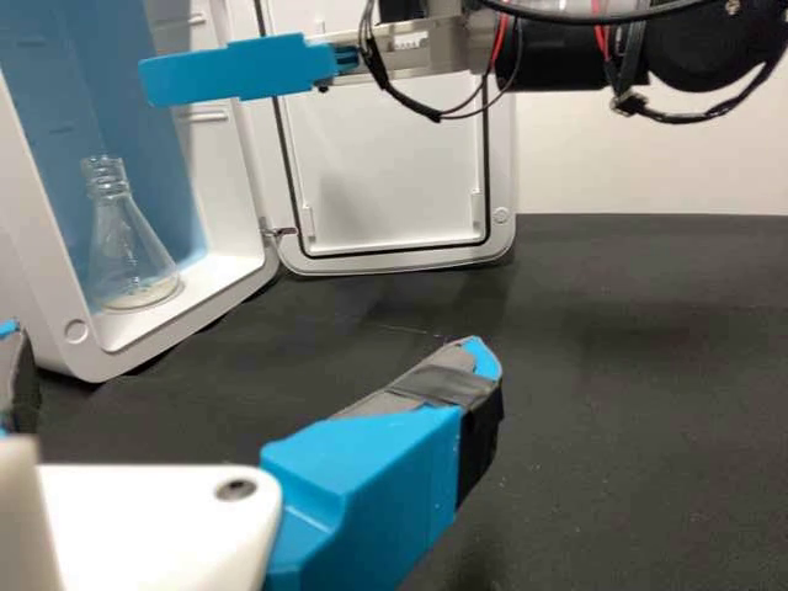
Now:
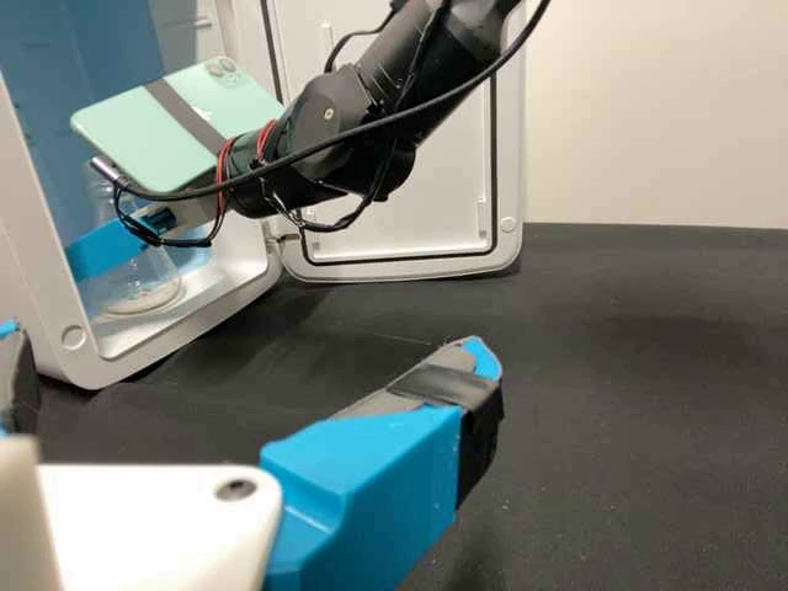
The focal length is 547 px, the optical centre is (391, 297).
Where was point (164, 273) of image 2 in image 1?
[163, 269]
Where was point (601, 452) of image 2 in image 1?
[592, 432]
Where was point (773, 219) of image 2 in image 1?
[762, 206]
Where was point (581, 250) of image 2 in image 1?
[574, 240]
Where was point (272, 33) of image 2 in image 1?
[266, 30]
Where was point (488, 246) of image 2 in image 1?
[481, 237]
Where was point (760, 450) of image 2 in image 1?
[745, 426]
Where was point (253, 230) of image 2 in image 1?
[249, 226]
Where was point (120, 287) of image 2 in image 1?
[119, 283]
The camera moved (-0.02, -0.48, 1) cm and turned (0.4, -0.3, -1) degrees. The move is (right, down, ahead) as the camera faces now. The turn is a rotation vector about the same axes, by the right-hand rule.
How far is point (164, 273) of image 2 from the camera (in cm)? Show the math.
In image 1: (163, 269)
Lens distortion: small
With the camera's turn undone = (163, 269) rotated by (-0.4, 0.3, 1) degrees = (167, 269)
Parallax in y = 269 - 273 = -4 px, too small to triangulate
Depth by eye ~ 56.1 cm
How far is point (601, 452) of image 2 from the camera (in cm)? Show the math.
In image 1: (592, 432)
Lens distortion: small
With the camera's turn undone = (592, 432) rotated by (-0.4, 0.3, 1) degrees = (593, 440)
Parallax in y = 440 - 452 = -12 px
Pixels from centre = 440 - 297 = 143 px
Depth = (focal length * move down - pixels from centre * move ahead) / parallax = (547 * (-0.48) - 143 * 1) / (-12) = (-262.56 - 143) / (-12) = -405.56 / (-12) = 33.8 cm
